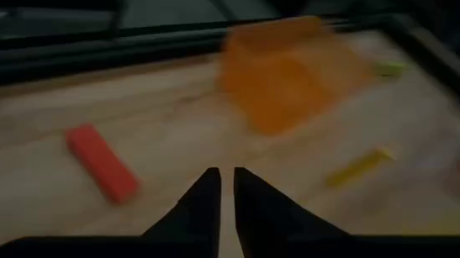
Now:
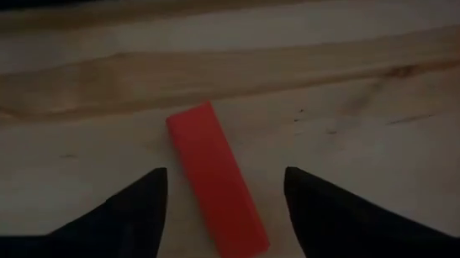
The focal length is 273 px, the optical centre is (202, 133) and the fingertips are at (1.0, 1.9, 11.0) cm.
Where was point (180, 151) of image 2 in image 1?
[78, 151]
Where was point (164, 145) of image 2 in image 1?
[67, 153]
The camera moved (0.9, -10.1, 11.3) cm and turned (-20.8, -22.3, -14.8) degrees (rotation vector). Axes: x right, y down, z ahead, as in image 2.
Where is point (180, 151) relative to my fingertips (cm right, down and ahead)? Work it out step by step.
In image 1: (78, 151)
Lens distortion: small
Without the rotation = (78, 151) rotated by (20.8, 22.3, 14.8) degrees = (201, 34)
Disparity in y = 34 - 151 = -117 px
Pixels from centre = 34 - 133 = -99 px
Depth = (focal length × move down - pixels from centre × move ahead) / disparity = (273 × (-10.1) - (-99) × 11.3) / (-117) = (-2757.3 - (-1118.7)) / (-117) = -1638.6 / (-117) = 14.0 cm
Right of the camera = (x - centre x) × depth / focal length = (180 - 202) × 14.0 / 273 = -1.1 cm
Down from the camera = (y - centre y) × depth / focal length = (151 - 133) × 14.0 / 273 = 0.9 cm
Offset = (right, down, depth) - fingertips = (-1.1, 0.9, 14.0) - (1.0, 1.9, 11.0) = (-2.1, -1.0, 3.0) cm
Would closing now pinch that exact spot? no
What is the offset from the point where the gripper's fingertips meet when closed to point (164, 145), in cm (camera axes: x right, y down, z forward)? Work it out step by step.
In image 1: (67, 153)
Lens distortion: small
Without the rotation = (67, 153) rotated by (20.8, 22.3, 14.8) degrees = (191, 34)
Disparity in y = 34 - 145 = -111 px
Pixels from centre = 34 - 133 = -99 px
Depth = (focal length × move down - pixels from centre × move ahead) / disparity = (273 × (-10.1) - (-99) × 11.3) / (-111) = (-2757.3 - (-1118.7)) / (-111) = -1638.6 / (-111) = 14.8 cm
Right of the camera = (x - centre x) × depth / focal length = (164 - 202) × 14.8 / 273 = -2.1 cm
Down from the camera = (y - centre y) × depth / focal length = (145 - 133) × 14.8 / 273 = 0.7 cm
Offset = (right, down, depth) - fingertips = (-2.1, 0.7, 14.8) - (1.0, 1.9, 11.0) = (-3.1, -1.2, 3.8) cm
Would closing now pinch that exact spot? no
